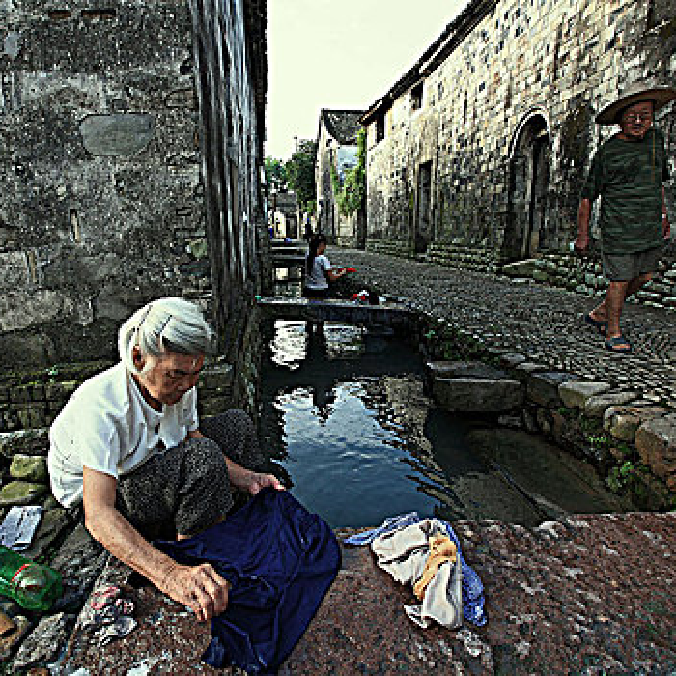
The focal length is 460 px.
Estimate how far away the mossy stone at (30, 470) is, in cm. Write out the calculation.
Edge pixels: (8, 469), (47, 469)
True size ≈ 25.9 cm
Size in pixels = 47 - 8 = 39 px
Depth = focal length * true size / size in pixels = 460 * 25.9 / 39 = 305.5 cm
